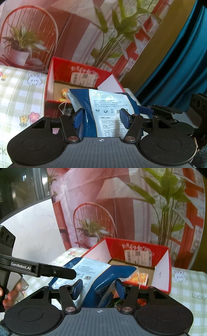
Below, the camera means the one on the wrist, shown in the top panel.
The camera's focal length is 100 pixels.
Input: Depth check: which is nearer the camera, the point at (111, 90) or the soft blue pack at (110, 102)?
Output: the soft blue pack at (110, 102)
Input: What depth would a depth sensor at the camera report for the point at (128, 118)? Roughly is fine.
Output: around 0.10 m
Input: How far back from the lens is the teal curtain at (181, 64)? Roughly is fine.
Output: around 0.45 m
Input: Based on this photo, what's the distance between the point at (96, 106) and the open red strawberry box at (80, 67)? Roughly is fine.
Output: around 0.29 m
